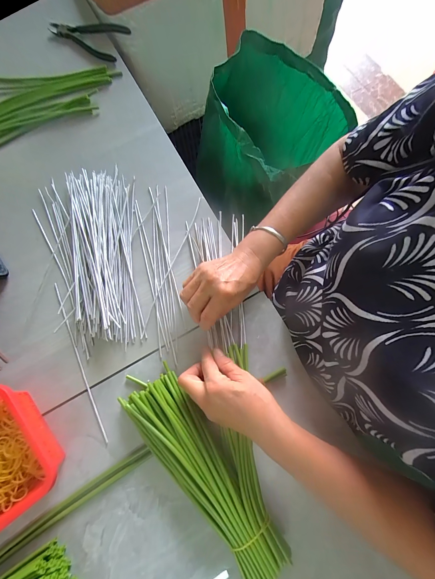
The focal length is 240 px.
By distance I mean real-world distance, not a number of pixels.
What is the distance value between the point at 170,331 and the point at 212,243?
15.6 centimetres

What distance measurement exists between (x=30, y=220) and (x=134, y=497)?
0.46m

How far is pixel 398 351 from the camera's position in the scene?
0.692 feet

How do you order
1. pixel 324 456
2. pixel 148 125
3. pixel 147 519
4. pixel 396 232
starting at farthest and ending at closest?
pixel 148 125 → pixel 147 519 → pixel 324 456 → pixel 396 232

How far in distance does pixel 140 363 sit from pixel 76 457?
0.16 meters

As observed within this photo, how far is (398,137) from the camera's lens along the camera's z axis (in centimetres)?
25.3

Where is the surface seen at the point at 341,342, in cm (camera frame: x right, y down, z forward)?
(13.6, 5.8, 26.5)

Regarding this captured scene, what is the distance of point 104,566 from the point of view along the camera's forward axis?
12.50 inches

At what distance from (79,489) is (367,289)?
17.56 inches

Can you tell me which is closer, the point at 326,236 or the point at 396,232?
the point at 396,232

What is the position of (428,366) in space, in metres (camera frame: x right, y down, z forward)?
(0.170, 0.062, 0.194)

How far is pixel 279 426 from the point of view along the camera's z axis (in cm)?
26.3

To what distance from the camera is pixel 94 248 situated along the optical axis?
37.2cm

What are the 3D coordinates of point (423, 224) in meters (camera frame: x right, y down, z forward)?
(0.172, -0.054, 0.202)

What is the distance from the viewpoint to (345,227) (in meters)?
0.26

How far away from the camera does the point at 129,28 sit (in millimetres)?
467

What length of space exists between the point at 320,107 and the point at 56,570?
967 millimetres

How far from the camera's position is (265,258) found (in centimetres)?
34.6

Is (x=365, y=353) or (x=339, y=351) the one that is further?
(x=339, y=351)

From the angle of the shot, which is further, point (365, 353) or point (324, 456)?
point (324, 456)

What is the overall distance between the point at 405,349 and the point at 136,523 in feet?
1.29

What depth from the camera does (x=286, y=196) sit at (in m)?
0.37

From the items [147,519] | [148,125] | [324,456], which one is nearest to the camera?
[324,456]
